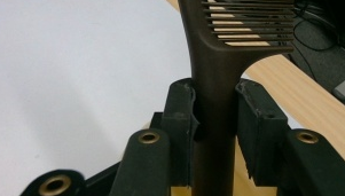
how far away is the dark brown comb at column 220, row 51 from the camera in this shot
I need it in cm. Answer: That's 8.8 cm.
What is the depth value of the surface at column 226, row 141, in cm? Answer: Estimated at 9.7 cm.
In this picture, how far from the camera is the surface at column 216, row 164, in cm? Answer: It's roughly 9.8 cm from the lens.
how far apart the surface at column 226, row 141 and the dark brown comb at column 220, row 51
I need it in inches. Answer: Straight line: 1.4 in.
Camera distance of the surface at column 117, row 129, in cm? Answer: That's 23.9 cm.
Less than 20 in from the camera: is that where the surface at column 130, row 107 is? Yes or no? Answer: Yes.
